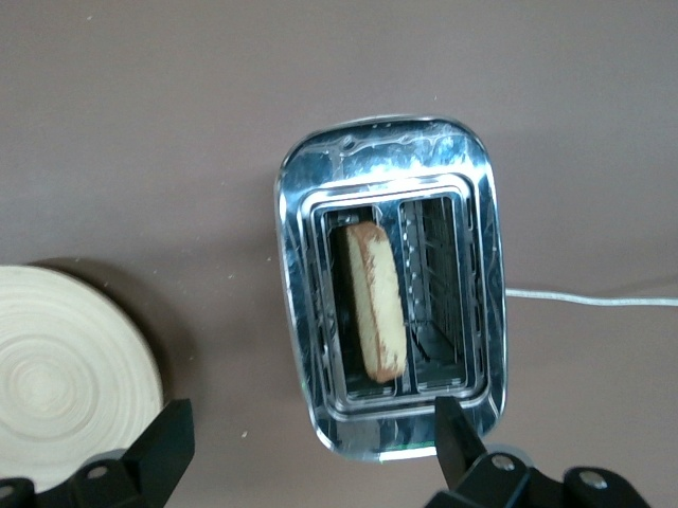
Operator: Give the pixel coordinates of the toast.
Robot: column 375, row 302
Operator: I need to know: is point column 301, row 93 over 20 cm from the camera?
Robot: Yes
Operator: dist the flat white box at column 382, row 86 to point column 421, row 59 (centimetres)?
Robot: Flat white box not found
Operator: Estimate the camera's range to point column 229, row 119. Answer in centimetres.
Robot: 44.0 cm
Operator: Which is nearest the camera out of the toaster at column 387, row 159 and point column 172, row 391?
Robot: The toaster at column 387, row 159
